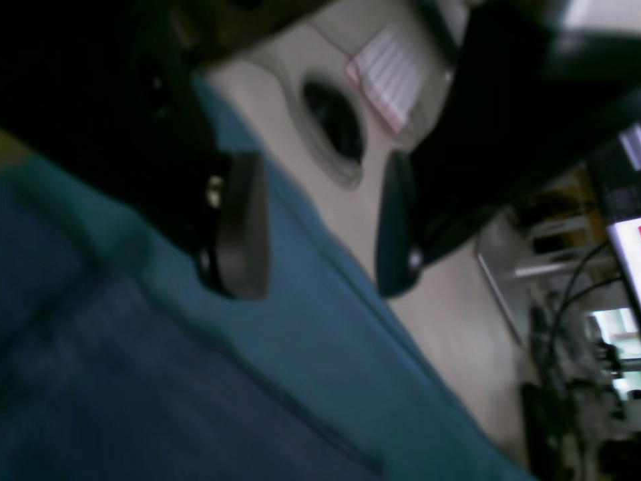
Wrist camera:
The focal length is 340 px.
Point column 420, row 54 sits 843 mm from the camera.
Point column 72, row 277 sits 175 mm from the camera.
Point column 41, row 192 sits 177 mm from the camera.
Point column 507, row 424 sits 541 mm from the camera.
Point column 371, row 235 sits 416 mm from the camera.
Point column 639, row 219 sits 601 mm from the camera.
